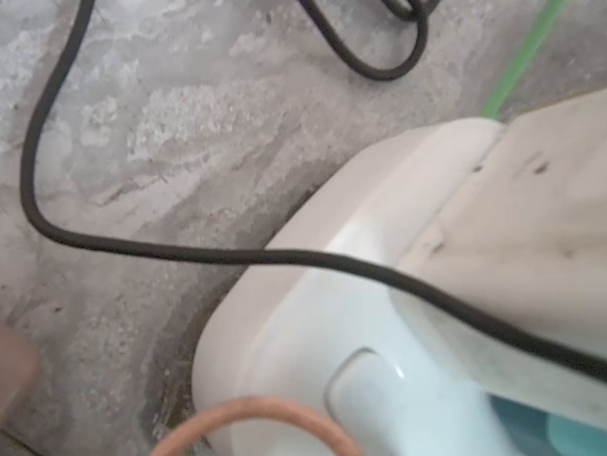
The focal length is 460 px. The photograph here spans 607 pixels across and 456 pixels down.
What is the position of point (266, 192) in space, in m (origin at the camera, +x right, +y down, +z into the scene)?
(-0.011, -0.008, 0.120)

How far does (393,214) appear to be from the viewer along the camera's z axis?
3.75 inches

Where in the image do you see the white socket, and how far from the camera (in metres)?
(293, 354), 0.084 metres

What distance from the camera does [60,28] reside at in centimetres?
9.5

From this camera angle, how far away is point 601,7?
0.599ft

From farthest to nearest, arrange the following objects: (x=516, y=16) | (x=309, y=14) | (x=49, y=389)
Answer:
(x=516, y=16)
(x=309, y=14)
(x=49, y=389)

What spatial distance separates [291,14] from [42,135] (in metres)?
0.069

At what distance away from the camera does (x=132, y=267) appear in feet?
0.337

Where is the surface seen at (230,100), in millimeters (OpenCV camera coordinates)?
(-19, -29, 115)

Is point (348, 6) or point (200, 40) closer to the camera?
point (200, 40)

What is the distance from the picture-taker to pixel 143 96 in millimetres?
104

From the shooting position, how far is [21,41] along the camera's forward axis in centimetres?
9.1

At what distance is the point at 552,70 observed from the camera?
0.562 feet

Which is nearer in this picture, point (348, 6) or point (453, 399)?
point (453, 399)

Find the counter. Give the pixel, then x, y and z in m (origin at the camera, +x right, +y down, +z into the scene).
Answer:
(157, 116), at (-0.035, -0.024, 0.106)

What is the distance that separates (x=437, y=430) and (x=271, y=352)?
0.038 meters

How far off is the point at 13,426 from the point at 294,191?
8.5cm

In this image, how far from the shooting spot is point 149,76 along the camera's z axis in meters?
0.105

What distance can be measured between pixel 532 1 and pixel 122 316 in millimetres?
154
